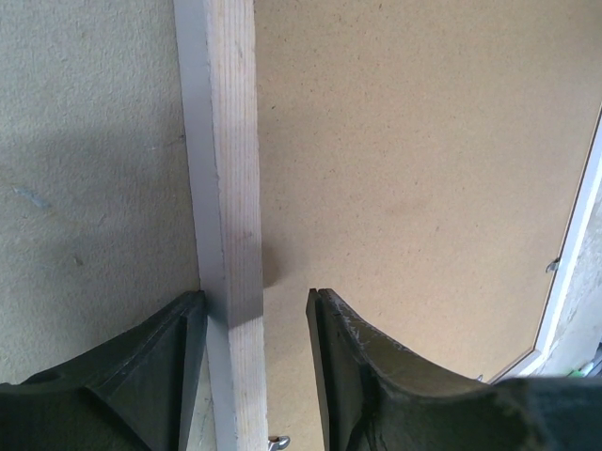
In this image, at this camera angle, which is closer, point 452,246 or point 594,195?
point 452,246

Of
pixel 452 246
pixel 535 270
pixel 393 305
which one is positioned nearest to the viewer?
pixel 393 305

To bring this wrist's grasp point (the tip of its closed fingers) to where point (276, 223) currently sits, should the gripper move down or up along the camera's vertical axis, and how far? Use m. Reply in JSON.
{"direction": "up", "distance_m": 0.027}

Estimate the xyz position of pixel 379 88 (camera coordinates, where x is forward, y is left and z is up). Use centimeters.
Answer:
(17.2, -3.3, 5.7)

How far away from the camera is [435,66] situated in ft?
0.624

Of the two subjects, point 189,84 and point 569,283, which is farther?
point 569,283

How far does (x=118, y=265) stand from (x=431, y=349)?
0.729ft

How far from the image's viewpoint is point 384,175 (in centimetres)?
19.0

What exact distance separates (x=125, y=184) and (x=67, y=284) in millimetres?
35

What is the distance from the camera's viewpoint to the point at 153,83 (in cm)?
11.6

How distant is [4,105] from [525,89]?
0.262 metres

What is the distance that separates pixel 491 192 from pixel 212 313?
0.197 metres

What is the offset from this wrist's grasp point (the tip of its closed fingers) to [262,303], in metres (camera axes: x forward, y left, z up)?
(0.005, -0.001, -0.003)

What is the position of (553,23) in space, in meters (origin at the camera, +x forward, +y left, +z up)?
(0.243, -0.148, 0.119)

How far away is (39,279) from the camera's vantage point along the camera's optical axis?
0.113m

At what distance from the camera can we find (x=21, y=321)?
0.113 m

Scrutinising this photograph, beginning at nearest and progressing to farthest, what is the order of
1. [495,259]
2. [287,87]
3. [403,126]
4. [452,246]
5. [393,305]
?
[287,87] < [403,126] < [393,305] < [452,246] < [495,259]

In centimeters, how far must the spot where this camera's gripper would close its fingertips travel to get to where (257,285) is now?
0.5

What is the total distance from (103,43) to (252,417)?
0.149 metres

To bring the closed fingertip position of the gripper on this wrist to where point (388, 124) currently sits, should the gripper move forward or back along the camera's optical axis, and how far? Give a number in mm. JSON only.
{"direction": "forward", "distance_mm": 34}

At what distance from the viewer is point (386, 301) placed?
0.224 m

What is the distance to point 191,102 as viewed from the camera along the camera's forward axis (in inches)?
4.76

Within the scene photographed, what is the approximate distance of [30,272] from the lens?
0.111 m

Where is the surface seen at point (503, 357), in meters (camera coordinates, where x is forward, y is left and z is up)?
(0.375, -0.185, -0.121)

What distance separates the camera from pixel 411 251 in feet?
0.736

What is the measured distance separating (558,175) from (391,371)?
0.310m

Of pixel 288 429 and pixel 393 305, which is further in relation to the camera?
pixel 393 305
